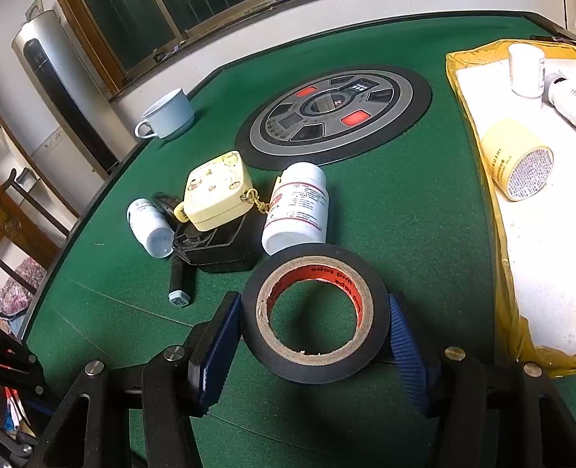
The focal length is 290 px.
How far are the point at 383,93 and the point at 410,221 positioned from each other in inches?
7.07

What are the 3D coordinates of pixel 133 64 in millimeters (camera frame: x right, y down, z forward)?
(-1086, -1134, 1503)

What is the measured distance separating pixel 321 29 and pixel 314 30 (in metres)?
0.038

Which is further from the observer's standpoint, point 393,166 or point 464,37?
point 464,37

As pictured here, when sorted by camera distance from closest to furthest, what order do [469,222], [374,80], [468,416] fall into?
[468,416]
[469,222]
[374,80]

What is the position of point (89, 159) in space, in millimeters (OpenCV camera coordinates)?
(-1299, -460, 1484)

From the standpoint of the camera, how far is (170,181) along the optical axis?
1.097 ft

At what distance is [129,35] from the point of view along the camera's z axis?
1343 millimetres

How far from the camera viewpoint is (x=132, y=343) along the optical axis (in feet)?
0.623

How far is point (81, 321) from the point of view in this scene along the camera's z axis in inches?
9.35

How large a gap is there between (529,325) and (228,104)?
487mm

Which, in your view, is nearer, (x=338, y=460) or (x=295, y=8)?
(x=338, y=460)

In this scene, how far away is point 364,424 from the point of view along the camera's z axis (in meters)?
0.102

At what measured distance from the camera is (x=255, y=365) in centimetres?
14.3

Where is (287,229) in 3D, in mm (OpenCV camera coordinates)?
(0, -2, 149)

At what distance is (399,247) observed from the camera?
5.98 inches

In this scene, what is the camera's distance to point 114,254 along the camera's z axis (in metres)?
0.284

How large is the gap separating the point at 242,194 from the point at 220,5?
167.6cm

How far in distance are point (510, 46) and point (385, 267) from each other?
211 mm

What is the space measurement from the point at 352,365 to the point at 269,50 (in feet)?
2.486

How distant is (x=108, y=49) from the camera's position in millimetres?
1364

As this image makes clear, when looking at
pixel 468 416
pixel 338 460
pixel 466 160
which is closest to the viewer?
pixel 468 416

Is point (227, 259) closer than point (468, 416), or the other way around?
point (468, 416)
